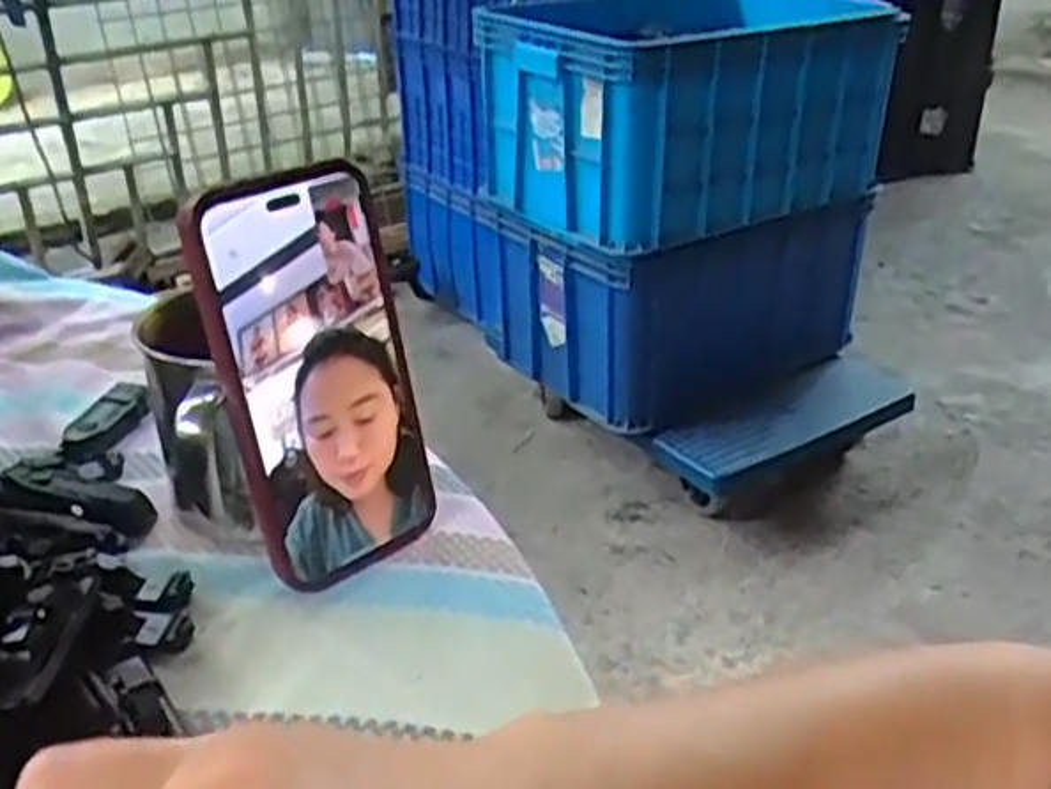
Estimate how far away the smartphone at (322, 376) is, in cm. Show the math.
Opposite edges: (265, 175), (363, 569)
Physical span parallel to the image plane ≈ 15.8 cm
Span in the image = √((363 - 265)² + (569 - 175)²) = 406 px
Focal length ≈ 1060 px
Depth = focal length × physical span / span in the image = 1060 × 15.8 / 406 = 41.3 cm
